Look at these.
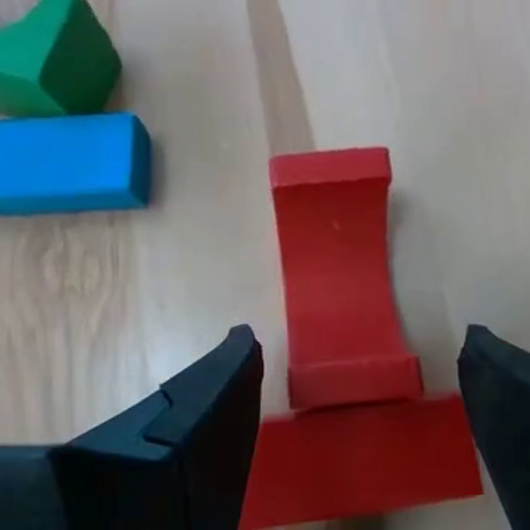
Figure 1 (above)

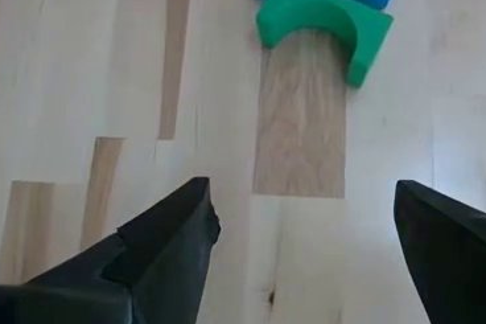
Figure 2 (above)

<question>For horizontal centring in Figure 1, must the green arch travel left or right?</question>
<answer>right</answer>
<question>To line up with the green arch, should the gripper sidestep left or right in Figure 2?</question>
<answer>right</answer>
